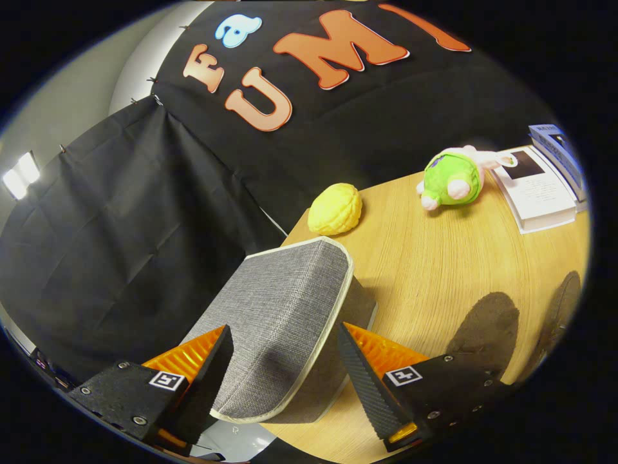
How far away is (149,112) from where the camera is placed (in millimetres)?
852

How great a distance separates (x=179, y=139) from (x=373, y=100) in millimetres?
1042

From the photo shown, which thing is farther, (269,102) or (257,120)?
(257,120)

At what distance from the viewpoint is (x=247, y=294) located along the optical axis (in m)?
0.272

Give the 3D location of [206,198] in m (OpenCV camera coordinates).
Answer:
(-0.517, -0.200, 0.973)

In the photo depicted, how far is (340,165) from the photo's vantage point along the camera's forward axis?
810 millimetres

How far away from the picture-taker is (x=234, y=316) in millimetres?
245

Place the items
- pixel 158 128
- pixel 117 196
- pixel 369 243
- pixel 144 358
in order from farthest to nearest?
1. pixel 158 128
2. pixel 117 196
3. pixel 144 358
4. pixel 369 243

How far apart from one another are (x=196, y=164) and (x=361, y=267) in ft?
3.321

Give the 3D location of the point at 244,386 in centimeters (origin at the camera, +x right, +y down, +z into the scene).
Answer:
(-5.4, 16.4, 13.7)

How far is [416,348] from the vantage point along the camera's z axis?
219 mm

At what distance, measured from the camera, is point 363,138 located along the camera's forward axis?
2.199ft

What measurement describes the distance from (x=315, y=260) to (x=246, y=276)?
0.145 m

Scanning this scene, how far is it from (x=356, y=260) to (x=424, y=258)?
0.168 m

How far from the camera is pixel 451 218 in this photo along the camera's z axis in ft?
1.161

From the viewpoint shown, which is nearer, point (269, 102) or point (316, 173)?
point (269, 102)

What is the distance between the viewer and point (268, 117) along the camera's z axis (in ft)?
2.498

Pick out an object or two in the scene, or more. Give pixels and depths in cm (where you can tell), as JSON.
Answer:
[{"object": "wooden table", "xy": [426, 270], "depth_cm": 32.1}, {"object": "booklet", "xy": [539, 187]}, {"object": "storage box", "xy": [284, 309], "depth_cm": 20.0}]
